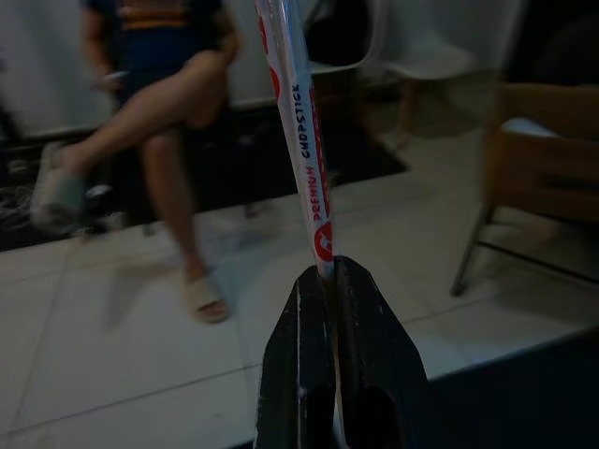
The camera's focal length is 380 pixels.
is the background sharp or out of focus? out of focus and blurry
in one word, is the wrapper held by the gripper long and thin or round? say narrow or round narrow
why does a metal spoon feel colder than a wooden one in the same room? metal conducts heat away from your hand faster than wood does.
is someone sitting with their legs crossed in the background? yes, someone is
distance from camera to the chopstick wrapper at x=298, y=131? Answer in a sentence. From where the picture was taken, the chopstick wrapper at x=298, y=131 is about 8.4 centimeters away.
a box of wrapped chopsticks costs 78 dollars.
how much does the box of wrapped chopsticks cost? the box costs 78 dollars.
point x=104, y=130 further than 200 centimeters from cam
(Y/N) N
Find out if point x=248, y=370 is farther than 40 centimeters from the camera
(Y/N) Y
